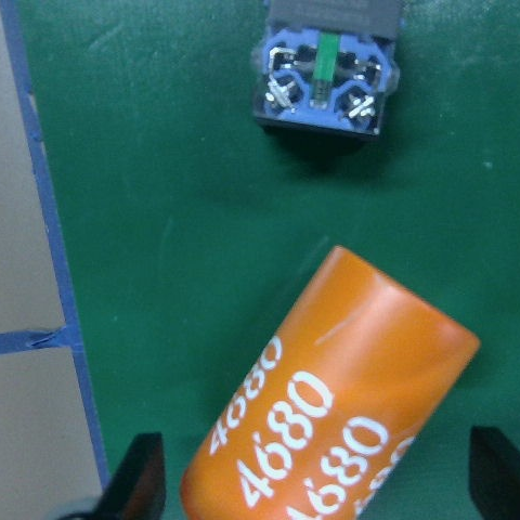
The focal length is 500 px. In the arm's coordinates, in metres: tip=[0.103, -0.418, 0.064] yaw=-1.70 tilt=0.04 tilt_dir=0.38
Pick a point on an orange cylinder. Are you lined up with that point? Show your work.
Orange cylinder: at (362, 360)
Spot straight below the gripper: (313, 441)
Offset right in the image ≈ 0.009 m
Offset up in the image ≈ 0.038 m
Image right, in the arm's axes = (cos(yaw), sin(yaw)) = (cos(-1.70), sin(-1.70)) = (-0.129, -0.992)
Image up, in the arm's axes = (-sin(yaw), cos(yaw)) = (0.992, -0.129)
Move = offset right * image right + offset up * image up = 0.009 * (-0.129, -0.992) + 0.038 * (0.992, -0.129) = (0.037, -0.014) m
Target = tip + move = (0.103, -0.418) + (0.037, -0.014) = (0.140, -0.432) m
Distance to move = sqrt(0.037^2 + (-0.014)^2) = 0.040 m
Lined up (within 0.02 m)? 0.040 >= 0.02, so no
